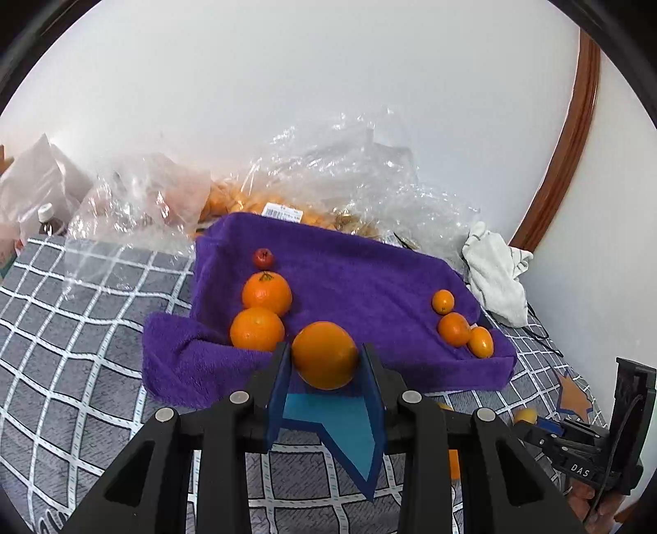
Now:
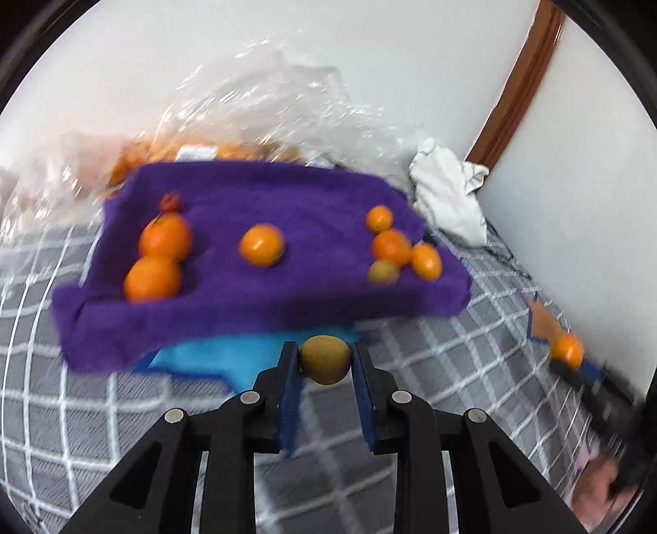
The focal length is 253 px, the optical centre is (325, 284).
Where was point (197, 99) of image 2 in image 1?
[285, 159]
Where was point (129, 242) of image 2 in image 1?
[223, 286]
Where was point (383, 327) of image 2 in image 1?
[444, 397]
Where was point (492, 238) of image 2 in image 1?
[530, 318]
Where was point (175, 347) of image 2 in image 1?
hidden
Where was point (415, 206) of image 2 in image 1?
[469, 288]
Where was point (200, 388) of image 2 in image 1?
[296, 434]
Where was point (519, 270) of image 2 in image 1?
[552, 348]
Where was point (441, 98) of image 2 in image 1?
[494, 183]
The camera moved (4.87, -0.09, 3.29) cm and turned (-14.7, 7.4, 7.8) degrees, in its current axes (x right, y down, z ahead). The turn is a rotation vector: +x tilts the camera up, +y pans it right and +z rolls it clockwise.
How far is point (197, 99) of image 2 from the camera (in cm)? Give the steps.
In image 1: (285, 159)
Lens distortion: too large to triangulate
Depth by eye ≈ 26.1 cm
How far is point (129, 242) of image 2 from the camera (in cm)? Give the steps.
In image 1: (223, 286)
Lens distortion: too large to triangulate
Depth by eye ≈ 16.5 cm
